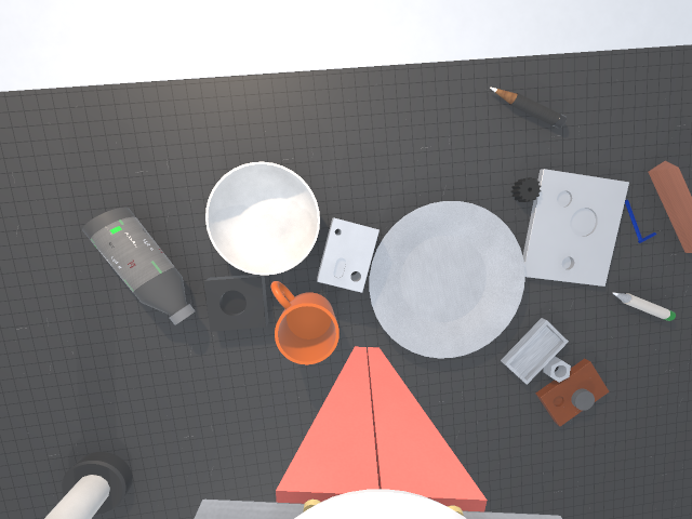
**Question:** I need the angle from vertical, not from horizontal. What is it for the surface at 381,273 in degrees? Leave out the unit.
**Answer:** 68

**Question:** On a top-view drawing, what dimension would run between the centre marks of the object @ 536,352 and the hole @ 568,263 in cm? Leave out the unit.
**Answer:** 14.8

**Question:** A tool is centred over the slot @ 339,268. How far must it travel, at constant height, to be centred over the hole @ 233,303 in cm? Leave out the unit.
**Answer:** 15.7

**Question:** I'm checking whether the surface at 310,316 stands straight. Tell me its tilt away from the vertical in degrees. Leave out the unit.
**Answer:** 90

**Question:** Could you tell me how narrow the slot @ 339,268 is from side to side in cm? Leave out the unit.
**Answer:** 1.3

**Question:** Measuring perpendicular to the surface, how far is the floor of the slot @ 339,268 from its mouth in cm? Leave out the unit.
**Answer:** 0.3

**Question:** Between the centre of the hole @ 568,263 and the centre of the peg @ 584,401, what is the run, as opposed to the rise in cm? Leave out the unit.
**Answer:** 22.6

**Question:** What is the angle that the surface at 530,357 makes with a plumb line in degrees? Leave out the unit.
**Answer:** 90

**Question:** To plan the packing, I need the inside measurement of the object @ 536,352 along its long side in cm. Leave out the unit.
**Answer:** 8.5

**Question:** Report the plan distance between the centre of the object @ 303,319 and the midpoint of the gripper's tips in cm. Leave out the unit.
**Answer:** 8.6

